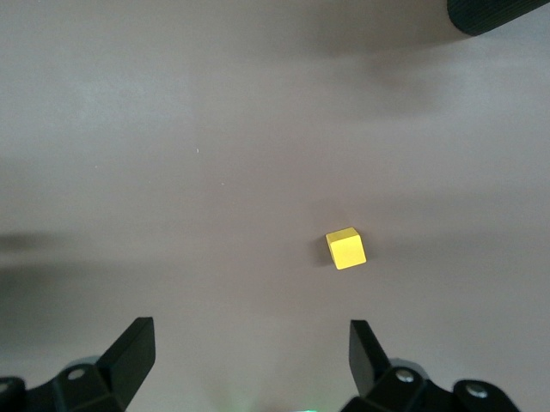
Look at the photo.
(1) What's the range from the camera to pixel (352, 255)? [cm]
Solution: 52.7 cm
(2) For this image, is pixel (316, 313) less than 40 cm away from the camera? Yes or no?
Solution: no
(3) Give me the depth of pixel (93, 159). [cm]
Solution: 54.6 cm
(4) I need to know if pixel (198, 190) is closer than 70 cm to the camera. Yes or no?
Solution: yes
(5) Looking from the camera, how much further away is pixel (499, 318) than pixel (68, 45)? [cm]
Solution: 9.4 cm
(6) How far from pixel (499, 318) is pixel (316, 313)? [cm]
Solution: 33.6 cm
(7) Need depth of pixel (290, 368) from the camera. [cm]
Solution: 62.9 cm
